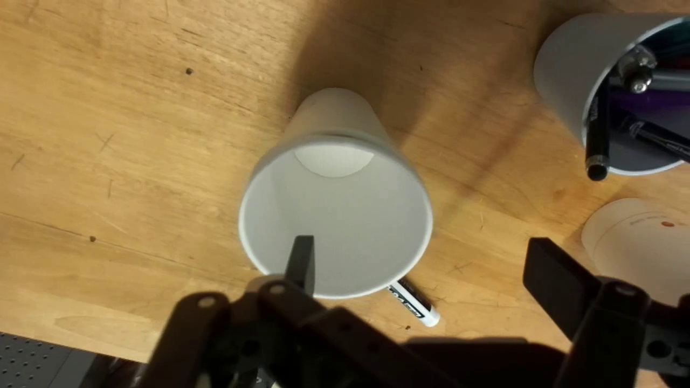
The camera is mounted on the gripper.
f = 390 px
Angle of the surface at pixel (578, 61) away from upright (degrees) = 8
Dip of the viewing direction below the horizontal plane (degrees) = 58
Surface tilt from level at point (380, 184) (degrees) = 89
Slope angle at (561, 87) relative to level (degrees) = 82
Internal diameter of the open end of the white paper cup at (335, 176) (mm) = 82
